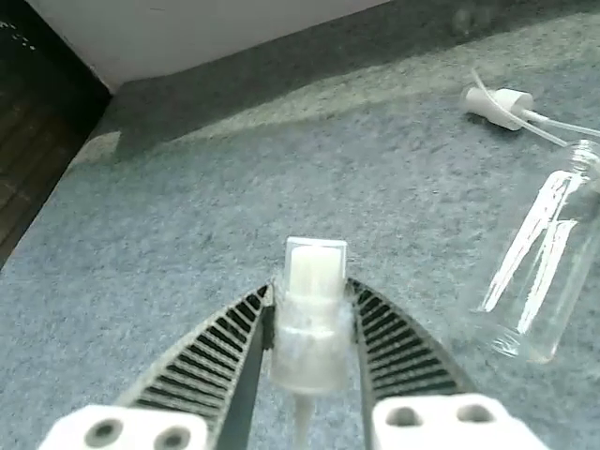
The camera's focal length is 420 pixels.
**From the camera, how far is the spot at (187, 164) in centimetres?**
39.6cm

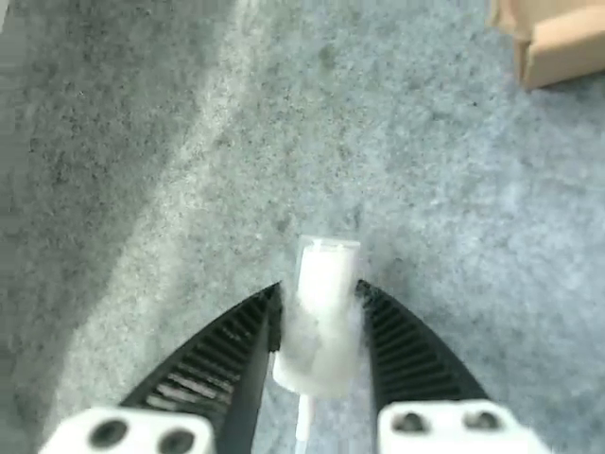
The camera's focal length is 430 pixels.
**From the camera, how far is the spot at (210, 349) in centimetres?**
10.3cm

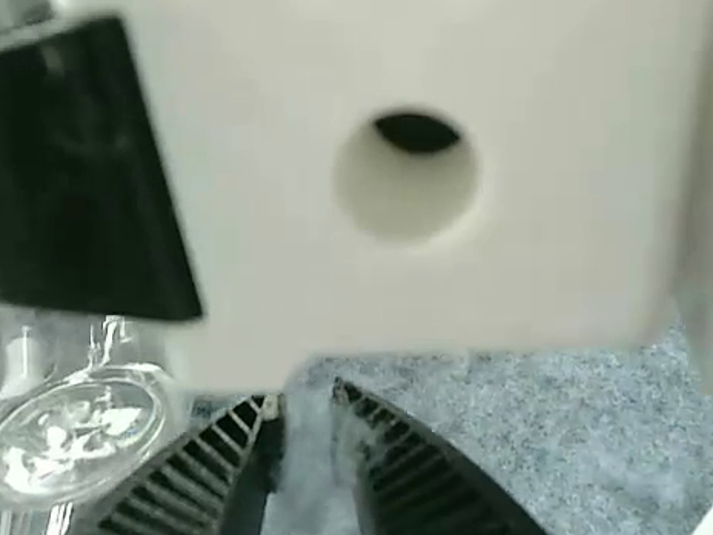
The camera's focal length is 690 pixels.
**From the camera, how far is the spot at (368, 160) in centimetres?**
5.1cm

